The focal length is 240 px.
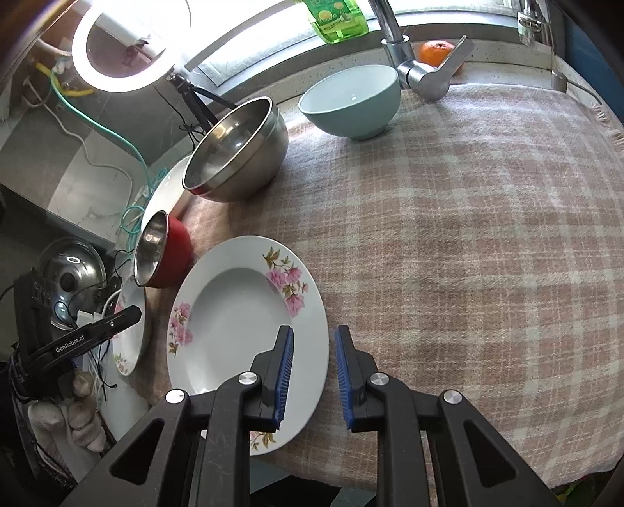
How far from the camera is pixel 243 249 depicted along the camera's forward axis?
223 mm

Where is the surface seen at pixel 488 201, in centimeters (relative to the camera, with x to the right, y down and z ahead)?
(14.4, -5.7, 15.3)

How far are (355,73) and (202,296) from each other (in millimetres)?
311

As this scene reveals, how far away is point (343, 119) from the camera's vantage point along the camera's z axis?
0.186 m

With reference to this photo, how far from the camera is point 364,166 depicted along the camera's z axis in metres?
0.219

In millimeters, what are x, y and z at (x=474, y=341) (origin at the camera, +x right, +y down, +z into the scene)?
(111, 49, 135)

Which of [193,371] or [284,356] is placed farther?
[193,371]

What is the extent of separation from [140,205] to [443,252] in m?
0.706

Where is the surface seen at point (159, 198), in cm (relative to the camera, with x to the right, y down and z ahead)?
(-33.6, -15.9, 43.0)

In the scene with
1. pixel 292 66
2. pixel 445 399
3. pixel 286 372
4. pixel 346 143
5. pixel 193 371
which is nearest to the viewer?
pixel 445 399

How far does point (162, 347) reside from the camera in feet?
0.955

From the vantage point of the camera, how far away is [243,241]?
0.224m

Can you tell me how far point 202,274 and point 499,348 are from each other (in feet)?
0.922

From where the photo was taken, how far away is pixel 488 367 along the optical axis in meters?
0.123

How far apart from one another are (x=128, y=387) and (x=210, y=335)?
0.385 metres

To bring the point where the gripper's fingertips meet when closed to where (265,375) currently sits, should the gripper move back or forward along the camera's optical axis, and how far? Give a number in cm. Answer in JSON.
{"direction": "back", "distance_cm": 4.6}

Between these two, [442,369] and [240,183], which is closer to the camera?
[442,369]

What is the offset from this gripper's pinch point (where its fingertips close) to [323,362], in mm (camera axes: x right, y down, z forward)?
(5, 24, 23)

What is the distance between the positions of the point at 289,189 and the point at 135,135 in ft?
2.125

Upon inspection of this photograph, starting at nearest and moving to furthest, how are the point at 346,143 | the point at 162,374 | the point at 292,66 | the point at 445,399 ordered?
the point at 445,399 → the point at 346,143 → the point at 162,374 → the point at 292,66

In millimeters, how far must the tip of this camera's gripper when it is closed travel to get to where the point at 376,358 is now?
59

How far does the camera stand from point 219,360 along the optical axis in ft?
0.727

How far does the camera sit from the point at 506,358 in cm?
11.8

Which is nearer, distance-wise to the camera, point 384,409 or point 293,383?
point 384,409

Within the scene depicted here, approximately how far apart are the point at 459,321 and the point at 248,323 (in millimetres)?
179

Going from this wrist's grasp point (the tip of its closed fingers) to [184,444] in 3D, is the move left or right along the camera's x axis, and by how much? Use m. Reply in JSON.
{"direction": "left", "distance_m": 0.040}

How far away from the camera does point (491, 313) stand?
133 millimetres
